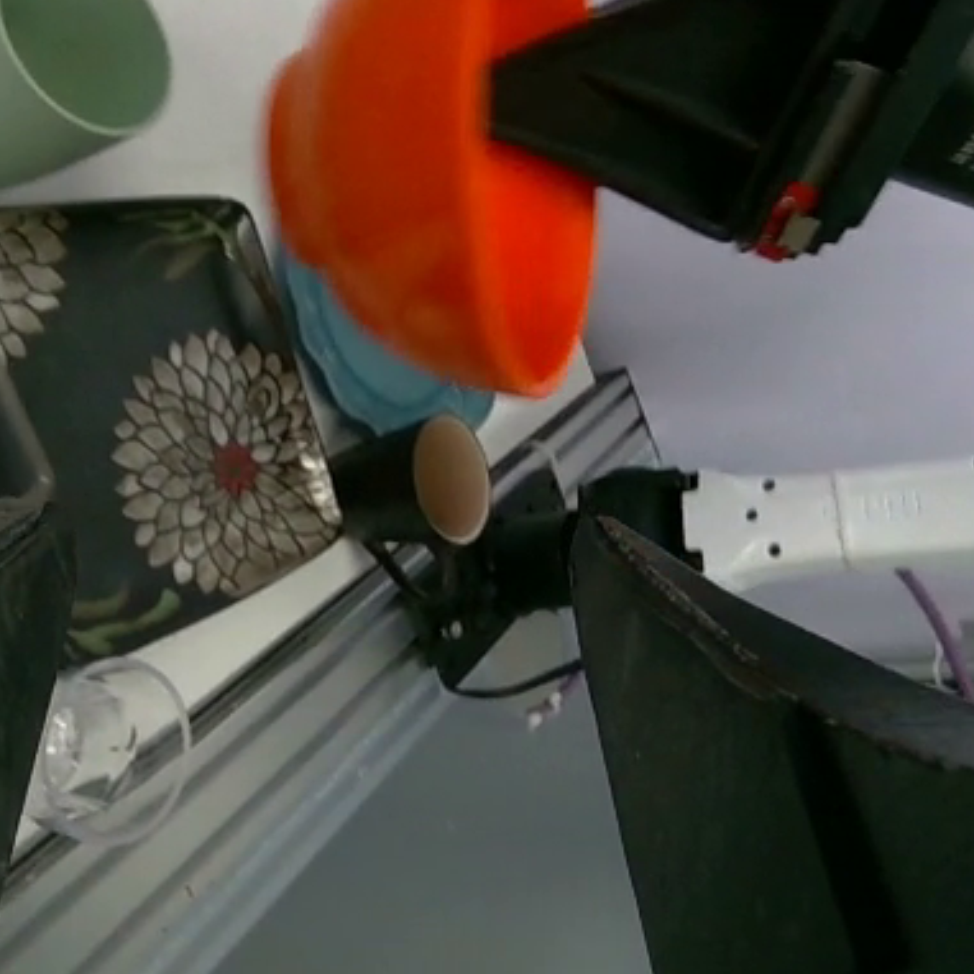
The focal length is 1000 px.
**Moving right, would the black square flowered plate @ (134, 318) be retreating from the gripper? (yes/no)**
no

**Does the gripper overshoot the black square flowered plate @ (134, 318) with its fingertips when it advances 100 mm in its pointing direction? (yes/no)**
no

